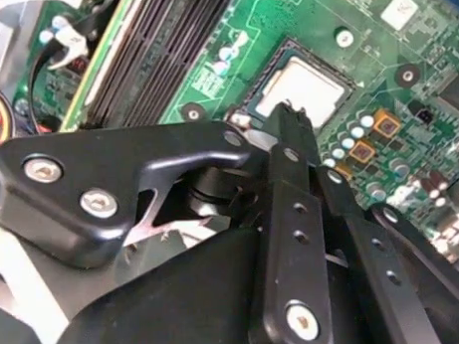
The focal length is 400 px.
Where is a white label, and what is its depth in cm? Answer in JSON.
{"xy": [401, 9], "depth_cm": 17.3}
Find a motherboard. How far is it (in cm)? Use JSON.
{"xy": [434, 88], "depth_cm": 19.2}
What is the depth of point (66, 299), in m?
0.063
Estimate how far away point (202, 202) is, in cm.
11.1
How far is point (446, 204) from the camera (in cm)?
22.9
